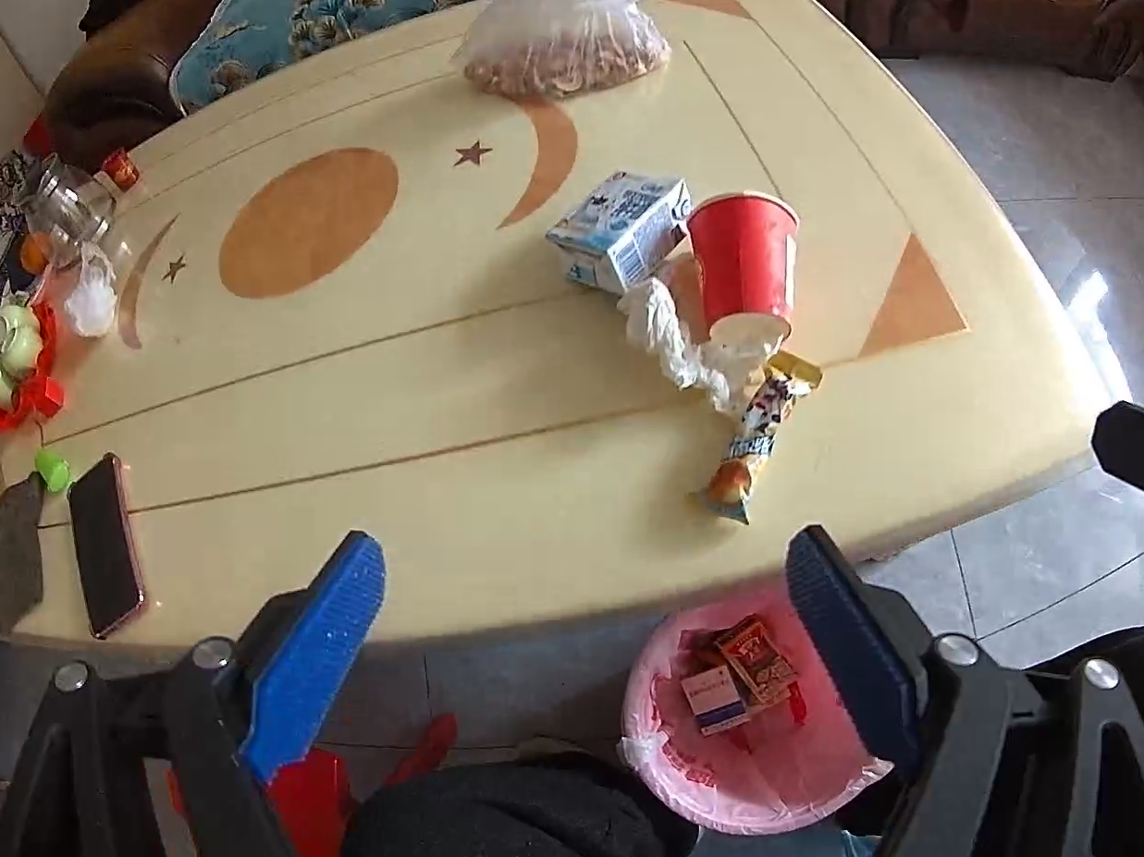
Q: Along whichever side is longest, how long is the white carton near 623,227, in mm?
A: 104 mm.
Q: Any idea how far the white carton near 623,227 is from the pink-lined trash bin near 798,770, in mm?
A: 554 mm.
